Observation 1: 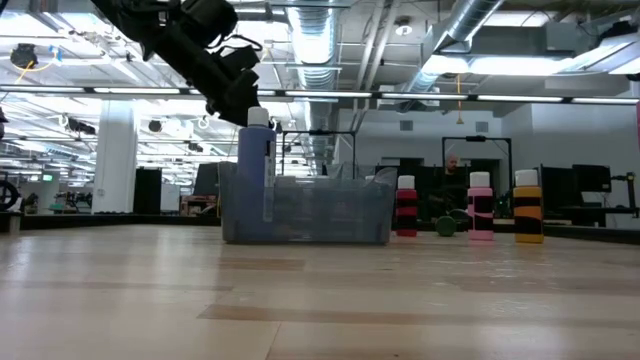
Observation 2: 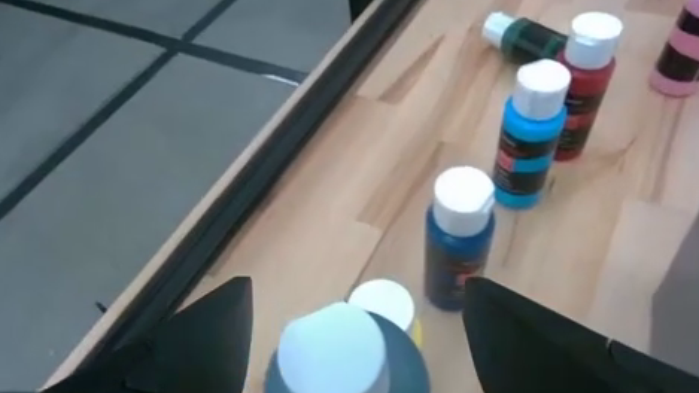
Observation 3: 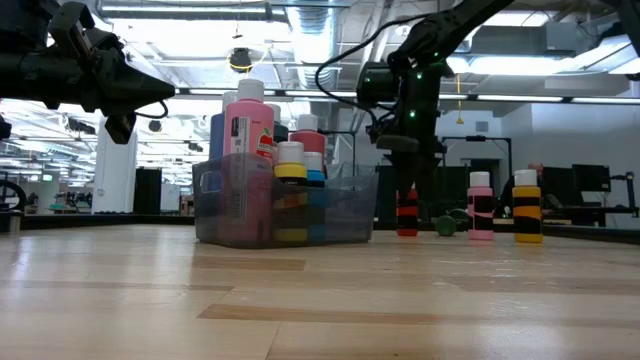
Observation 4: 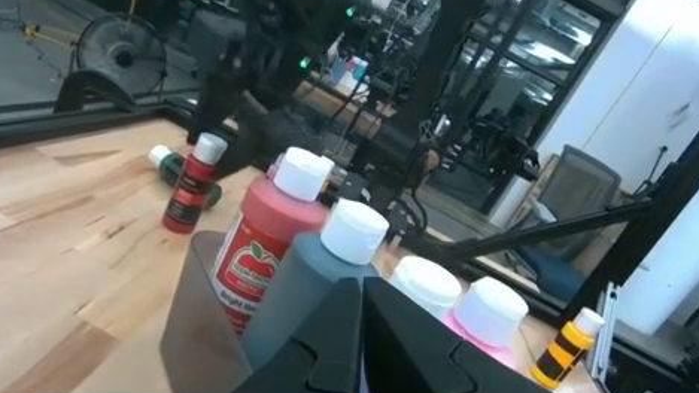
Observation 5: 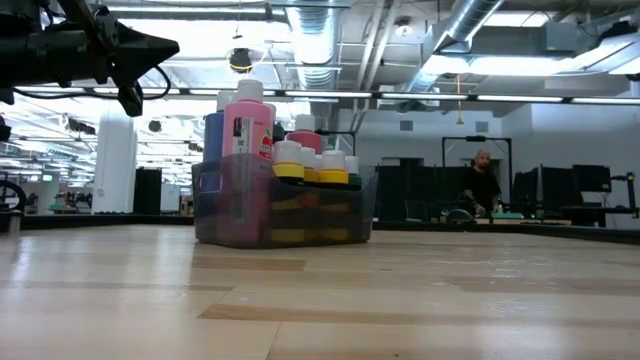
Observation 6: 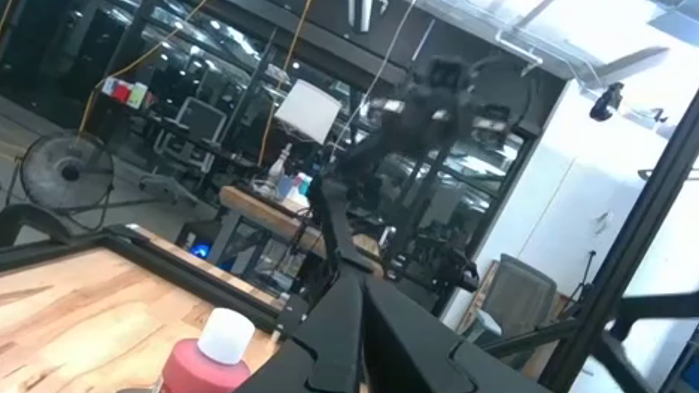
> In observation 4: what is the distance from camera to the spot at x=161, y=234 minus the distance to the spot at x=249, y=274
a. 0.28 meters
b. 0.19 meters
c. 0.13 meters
b. 0.19 meters
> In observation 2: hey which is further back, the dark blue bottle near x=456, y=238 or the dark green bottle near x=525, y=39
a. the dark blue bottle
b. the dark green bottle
b. the dark green bottle
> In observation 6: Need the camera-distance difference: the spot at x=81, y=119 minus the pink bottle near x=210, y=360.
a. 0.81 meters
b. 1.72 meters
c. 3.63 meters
c. 3.63 meters
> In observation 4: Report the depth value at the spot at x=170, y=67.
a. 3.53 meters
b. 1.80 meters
a. 3.53 meters
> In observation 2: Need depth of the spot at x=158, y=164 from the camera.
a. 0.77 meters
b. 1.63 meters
b. 1.63 meters
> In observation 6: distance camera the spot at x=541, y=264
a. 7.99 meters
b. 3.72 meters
b. 3.72 meters
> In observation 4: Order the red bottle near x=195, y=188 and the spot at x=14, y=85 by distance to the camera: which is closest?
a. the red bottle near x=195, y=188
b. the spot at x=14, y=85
a. the red bottle near x=195, y=188
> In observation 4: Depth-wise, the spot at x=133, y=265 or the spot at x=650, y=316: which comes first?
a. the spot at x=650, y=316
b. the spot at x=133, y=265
b. the spot at x=133, y=265
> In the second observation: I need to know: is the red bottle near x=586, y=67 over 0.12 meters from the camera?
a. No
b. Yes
b. Yes
